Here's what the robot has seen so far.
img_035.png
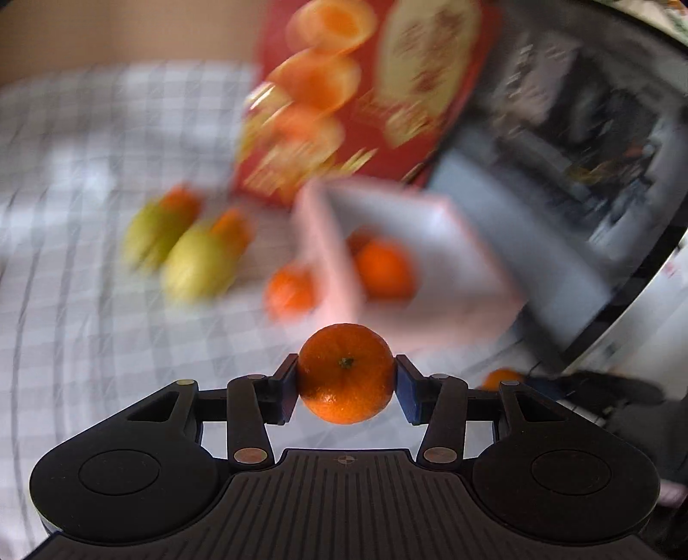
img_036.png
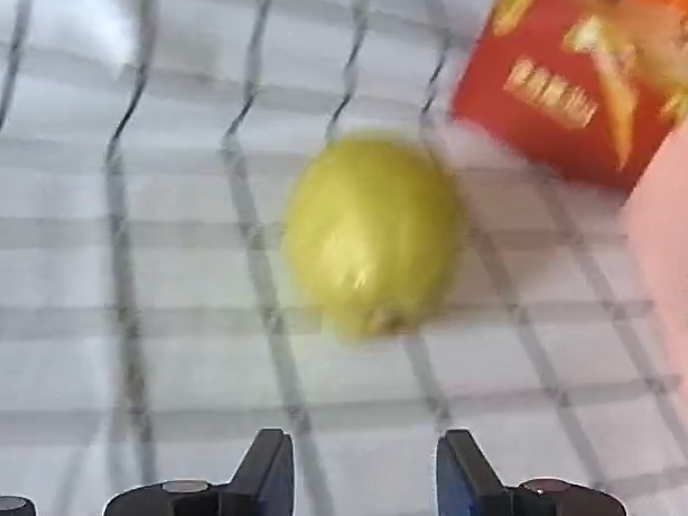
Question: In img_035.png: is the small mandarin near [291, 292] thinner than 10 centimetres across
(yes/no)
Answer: yes

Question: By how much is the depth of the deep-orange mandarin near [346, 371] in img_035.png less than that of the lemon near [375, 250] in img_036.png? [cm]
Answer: 12.7 centimetres

